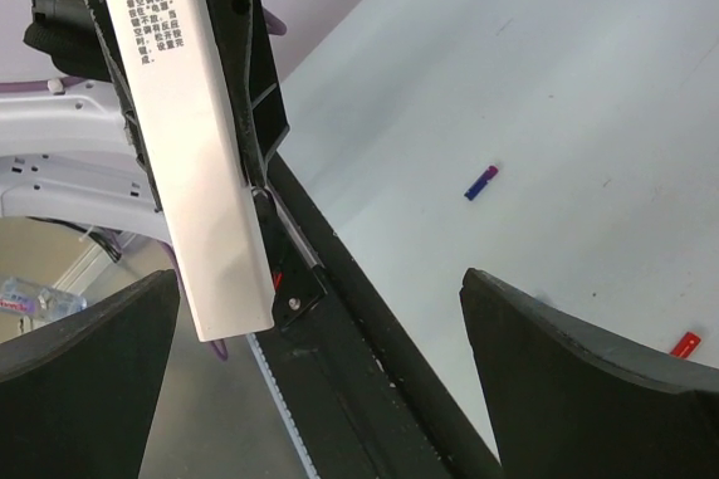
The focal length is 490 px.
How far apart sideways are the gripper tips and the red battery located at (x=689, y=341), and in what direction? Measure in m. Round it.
Right 0.28 metres

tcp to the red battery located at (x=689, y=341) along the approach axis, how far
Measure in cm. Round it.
8 centimetres

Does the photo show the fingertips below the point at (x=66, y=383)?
No

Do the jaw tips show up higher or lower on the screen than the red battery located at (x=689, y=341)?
Higher

